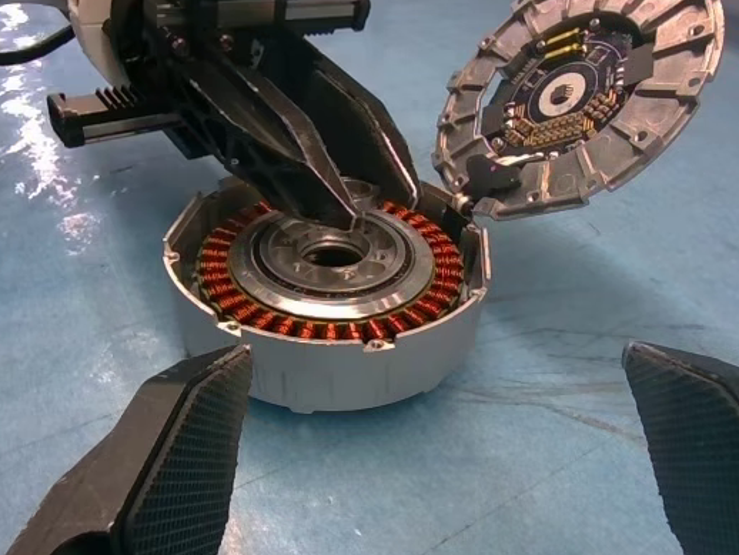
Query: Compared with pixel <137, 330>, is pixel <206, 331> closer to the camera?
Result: yes
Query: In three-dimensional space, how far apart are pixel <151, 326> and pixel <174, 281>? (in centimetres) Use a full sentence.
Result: The real-world distance between pixel <151, 326> and pixel <174, 281> is approximately 4.8 cm.
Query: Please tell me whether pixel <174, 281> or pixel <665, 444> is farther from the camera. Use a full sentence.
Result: Given pixel <174, 281> and pixel <665, 444>, the farther one from the lens is pixel <174, 281>.
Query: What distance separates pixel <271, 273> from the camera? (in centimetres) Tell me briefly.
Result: In camera coordinates, pixel <271, 273> has a depth of 16.3 cm.
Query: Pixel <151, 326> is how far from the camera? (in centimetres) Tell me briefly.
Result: The image puts pixel <151, 326> at a depth of 18.6 cm.
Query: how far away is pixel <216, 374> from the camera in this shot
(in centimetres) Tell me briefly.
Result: The z-distance from the camera to pixel <216, 374> is 8.7 cm.
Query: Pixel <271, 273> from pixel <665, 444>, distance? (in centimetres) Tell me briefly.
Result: Between pixel <271, 273> and pixel <665, 444>, the distance is 11.0 cm.
